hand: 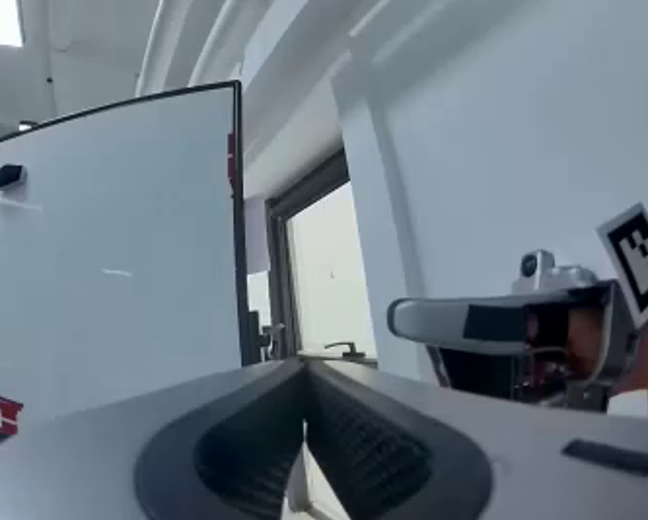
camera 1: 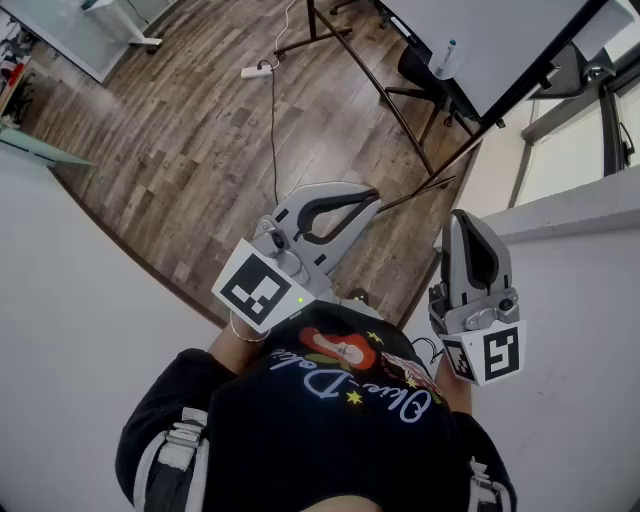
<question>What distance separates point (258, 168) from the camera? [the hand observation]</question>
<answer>1216 mm.</answer>
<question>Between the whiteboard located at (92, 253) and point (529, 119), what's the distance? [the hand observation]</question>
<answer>Straight line: 941 mm.</answer>
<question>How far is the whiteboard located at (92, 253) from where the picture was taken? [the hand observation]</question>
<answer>Roughly 561 mm from the viewpoint.</answer>
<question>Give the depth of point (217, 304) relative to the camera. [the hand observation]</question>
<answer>It's about 557 mm away.</answer>
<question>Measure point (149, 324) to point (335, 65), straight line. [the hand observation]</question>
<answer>Best guess: 838 mm.</answer>
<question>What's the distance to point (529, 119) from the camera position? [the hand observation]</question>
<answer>It's roughly 431 mm from the lens.</answer>
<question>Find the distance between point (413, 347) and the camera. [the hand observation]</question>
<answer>Roughly 577 mm from the viewpoint.</answer>
